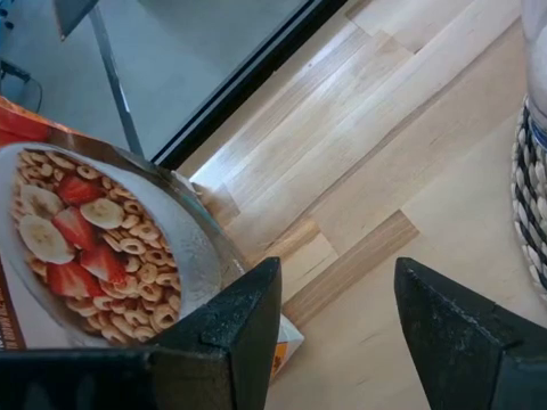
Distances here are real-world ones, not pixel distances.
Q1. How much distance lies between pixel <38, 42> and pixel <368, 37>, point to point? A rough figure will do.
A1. approx 325 cm

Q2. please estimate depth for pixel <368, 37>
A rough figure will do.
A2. The camera is 30 cm from pixel <368, 37>.

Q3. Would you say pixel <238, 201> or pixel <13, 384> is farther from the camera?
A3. Pixel <238, 201>, by depth.

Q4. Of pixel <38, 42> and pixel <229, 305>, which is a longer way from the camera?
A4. Pixel <38, 42> is more distant.

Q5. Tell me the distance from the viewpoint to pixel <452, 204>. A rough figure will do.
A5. I'd estimate 22 cm.

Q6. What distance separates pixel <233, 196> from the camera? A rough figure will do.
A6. Around 33 cm.

